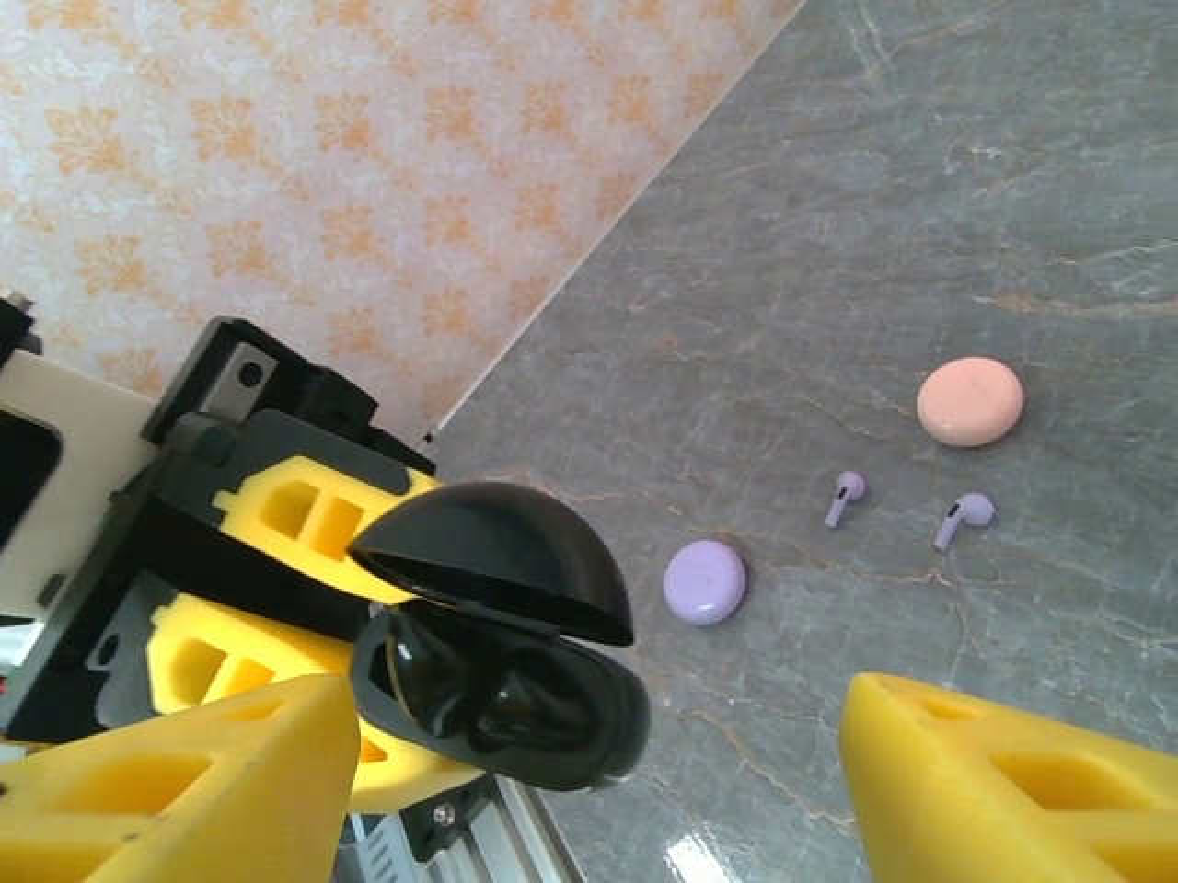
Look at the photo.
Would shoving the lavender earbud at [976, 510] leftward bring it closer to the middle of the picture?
yes
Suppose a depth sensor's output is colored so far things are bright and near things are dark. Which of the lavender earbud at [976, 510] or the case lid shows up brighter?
the lavender earbud
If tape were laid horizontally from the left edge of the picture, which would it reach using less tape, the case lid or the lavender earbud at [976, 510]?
the case lid
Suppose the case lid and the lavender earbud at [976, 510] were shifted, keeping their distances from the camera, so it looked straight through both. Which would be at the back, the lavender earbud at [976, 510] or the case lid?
the lavender earbud
